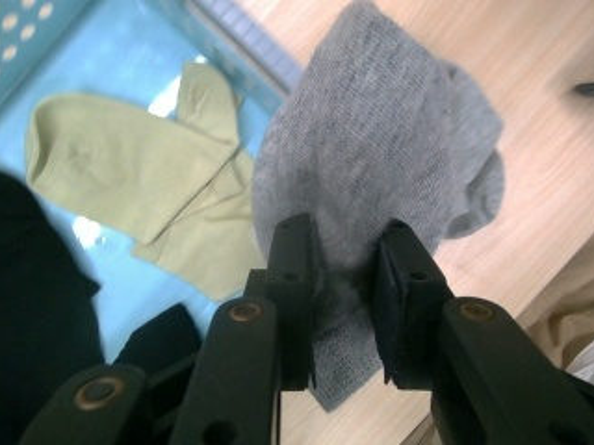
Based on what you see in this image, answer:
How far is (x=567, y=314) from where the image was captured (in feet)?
1.334

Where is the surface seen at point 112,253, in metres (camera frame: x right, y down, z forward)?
(-0.121, 0.020, 0.265)

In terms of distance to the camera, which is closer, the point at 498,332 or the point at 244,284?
the point at 498,332

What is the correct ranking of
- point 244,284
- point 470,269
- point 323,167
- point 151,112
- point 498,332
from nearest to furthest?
point 498,332 < point 323,167 < point 151,112 < point 244,284 < point 470,269

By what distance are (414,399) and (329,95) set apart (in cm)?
29.7

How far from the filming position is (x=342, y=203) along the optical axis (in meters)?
0.097

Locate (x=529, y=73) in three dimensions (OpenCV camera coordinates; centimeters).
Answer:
(16.7, -10.7, 28.5)

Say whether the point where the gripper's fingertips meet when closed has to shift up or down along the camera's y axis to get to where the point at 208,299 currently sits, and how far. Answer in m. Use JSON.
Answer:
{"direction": "down", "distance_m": 0.046}

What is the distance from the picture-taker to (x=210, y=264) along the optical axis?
270 mm

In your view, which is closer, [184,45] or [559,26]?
[184,45]

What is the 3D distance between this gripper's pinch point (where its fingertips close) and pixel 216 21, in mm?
134

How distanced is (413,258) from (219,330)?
4.3 centimetres

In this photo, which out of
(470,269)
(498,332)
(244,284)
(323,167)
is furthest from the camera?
(470,269)

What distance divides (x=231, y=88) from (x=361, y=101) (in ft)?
0.559

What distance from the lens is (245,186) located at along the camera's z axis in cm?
26.5

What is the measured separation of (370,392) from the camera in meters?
0.314

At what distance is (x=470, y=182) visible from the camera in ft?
0.922

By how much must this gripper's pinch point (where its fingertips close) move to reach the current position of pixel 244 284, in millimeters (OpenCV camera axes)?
(-46, 34, 155)

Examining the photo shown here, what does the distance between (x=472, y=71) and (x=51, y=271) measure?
31.1 centimetres

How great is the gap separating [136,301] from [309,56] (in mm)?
199

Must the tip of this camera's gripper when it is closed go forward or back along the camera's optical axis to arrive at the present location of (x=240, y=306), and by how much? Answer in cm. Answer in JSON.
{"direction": "back", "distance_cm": 4.0}

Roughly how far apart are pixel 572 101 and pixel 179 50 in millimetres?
281

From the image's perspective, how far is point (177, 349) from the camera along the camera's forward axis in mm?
269

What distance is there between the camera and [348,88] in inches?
3.73

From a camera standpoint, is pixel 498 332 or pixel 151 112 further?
pixel 151 112

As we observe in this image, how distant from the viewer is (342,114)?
95 mm

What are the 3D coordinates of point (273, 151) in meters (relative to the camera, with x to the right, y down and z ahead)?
(-0.006, -0.018, 0.102)
